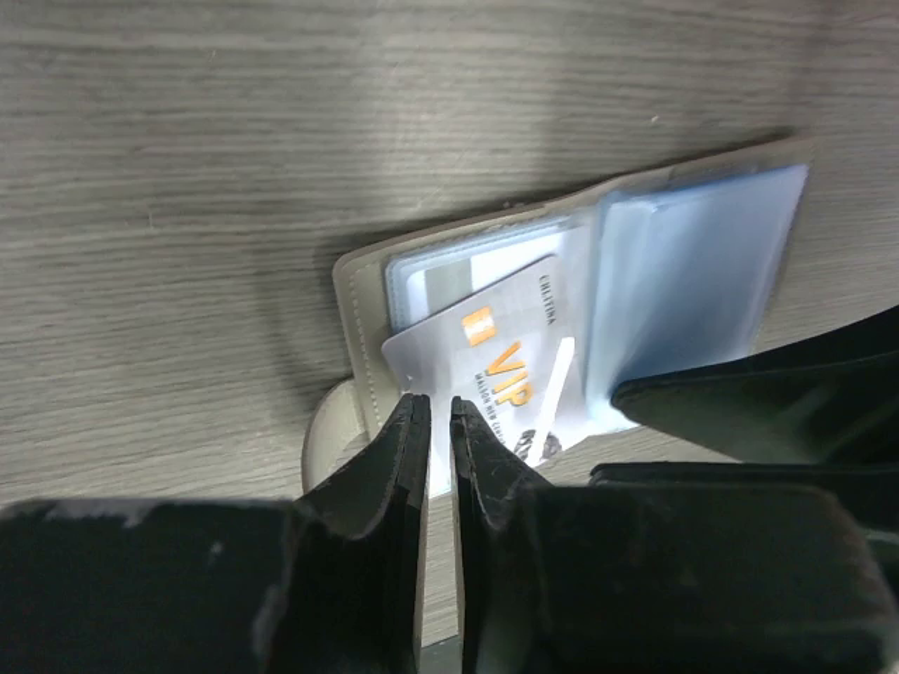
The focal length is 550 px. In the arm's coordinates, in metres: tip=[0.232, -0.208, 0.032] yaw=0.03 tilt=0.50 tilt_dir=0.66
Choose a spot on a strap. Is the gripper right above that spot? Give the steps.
Strap: at (335, 424)
Going straight down, the gripper lands at: (423, 384)
Gap right in the picture ≈ -0.025 m
Gap up in the picture ≈ -0.010 m
Picture right, in the arm's axes = (cos(yaw), sin(yaw)) = (cos(0.03), sin(0.03)) = (1.000, 0.030)
Picture up, in the arm's axes = (-sin(yaw), cos(yaw)) = (-0.030, 1.000)
Move = gap right · picture right + gap up · picture up = -0.025 · (1.000, 0.030) + (-0.010) · (-0.030, 1.000) = (-0.025, -0.011) m
Goal = tip + move = (0.232, -0.208) + (-0.025, -0.011) = (0.207, -0.219) m
Distance to move = √((-0.025)² + (-0.011)²) = 0.027 m
Lined up (within 0.02 m)? 0.027 ≥ 0.02, so no
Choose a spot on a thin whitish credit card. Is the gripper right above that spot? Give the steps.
Thin whitish credit card: at (488, 350)
Going straight down, the gripper lands at: (423, 384)
Gap right in the picture ≈ 0.019 m
Gap up in the picture ≈ 0.007 m
Picture right, in the arm's axes = (cos(yaw), sin(yaw)) = (cos(0.03), sin(0.03)) = (1.000, 0.030)
Picture up, in the arm's axes = (-sin(yaw), cos(yaw)) = (-0.030, 1.000)
Move = gap right · picture right + gap up · picture up = 0.019 · (1.000, 0.030) + 0.007 · (-0.030, 1.000) = (0.019, 0.008) m
Goal = tip + move = (0.232, -0.208) + (0.019, 0.008) = (0.251, -0.200) m
Distance to move = √(0.019² + 0.008²) = 0.021 m
Lined up (within 0.02 m)? 0.021 ≥ 0.02, so no
